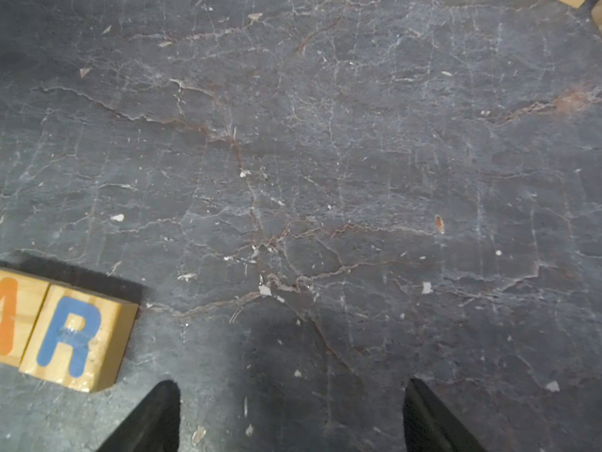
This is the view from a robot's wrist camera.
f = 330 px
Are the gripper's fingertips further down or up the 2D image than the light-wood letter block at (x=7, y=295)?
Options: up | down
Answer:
down
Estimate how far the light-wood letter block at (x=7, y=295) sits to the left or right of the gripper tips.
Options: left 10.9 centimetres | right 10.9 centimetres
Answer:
left 10.9 centimetres
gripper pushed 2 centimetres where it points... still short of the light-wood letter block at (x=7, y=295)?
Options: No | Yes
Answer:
Yes
